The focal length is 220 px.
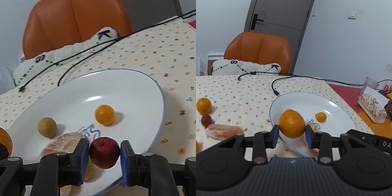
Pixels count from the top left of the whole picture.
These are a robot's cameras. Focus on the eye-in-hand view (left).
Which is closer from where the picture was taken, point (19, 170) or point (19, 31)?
point (19, 170)

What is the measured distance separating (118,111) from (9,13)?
5.232 ft

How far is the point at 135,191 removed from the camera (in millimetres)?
177

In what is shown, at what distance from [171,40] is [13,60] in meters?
1.597

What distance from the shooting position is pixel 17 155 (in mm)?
255

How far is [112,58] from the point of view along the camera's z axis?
0.421 m

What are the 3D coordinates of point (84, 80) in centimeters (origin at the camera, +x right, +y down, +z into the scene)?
(-1.9, -2.5, 31.1)

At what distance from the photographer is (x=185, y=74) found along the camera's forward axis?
0.283 meters

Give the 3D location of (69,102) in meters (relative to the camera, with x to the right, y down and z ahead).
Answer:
(-0.041, 0.007, 0.310)

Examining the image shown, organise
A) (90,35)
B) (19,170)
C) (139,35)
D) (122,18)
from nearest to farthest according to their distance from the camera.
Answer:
(19,170) < (139,35) < (122,18) < (90,35)

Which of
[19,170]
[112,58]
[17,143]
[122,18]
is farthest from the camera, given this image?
[122,18]

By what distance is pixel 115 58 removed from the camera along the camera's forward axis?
1.377 feet

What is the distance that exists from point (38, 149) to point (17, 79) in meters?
0.635

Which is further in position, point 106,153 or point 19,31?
point 19,31

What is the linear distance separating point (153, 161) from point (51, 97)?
0.242 meters

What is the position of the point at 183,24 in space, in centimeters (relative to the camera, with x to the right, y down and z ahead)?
(17.8, -15.2, 41.4)

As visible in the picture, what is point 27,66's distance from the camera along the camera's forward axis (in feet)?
2.714

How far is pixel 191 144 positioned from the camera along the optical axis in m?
0.192

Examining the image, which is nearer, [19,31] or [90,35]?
[90,35]

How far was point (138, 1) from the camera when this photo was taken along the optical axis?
1.537 meters

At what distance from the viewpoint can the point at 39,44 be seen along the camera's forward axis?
0.861 meters

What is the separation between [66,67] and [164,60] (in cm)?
23.1

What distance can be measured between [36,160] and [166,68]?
22.4 centimetres
